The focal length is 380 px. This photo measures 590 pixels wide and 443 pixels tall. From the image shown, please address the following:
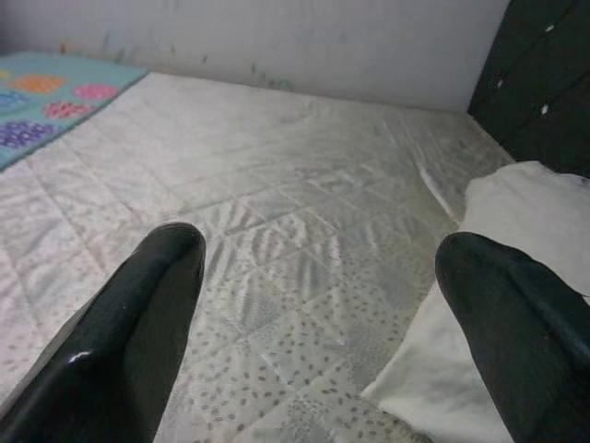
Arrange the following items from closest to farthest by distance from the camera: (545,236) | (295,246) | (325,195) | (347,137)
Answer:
(545,236) < (295,246) < (325,195) < (347,137)

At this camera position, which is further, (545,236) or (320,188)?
(320,188)

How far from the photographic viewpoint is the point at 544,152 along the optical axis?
3.250ft

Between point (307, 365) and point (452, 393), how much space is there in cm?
16.9

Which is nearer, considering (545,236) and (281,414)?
(281,414)

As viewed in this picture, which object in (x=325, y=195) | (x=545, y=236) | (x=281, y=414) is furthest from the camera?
(x=325, y=195)

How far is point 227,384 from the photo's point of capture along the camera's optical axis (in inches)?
17.20

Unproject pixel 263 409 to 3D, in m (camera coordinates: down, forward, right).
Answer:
(0.212, 0.419, -0.039)

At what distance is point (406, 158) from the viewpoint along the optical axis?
40.64 inches

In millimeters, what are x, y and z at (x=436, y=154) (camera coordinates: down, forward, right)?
(-186, 1076, 398)

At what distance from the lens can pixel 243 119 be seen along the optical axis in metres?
1.102

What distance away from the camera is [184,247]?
0.087 m

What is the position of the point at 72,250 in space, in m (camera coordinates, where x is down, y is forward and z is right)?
(0.048, 0.583, -0.351)

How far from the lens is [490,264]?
0.082 m

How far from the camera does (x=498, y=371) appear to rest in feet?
0.261

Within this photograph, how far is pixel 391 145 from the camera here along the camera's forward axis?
3.576 ft

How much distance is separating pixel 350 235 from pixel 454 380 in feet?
1.131

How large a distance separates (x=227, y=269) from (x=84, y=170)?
1.376ft

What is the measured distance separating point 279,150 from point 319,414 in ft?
2.222

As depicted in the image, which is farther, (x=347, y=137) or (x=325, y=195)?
(x=347, y=137)

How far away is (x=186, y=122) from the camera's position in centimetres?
103.6

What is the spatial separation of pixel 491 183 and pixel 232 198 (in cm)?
50.3

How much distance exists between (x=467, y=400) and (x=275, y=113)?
96.4 cm
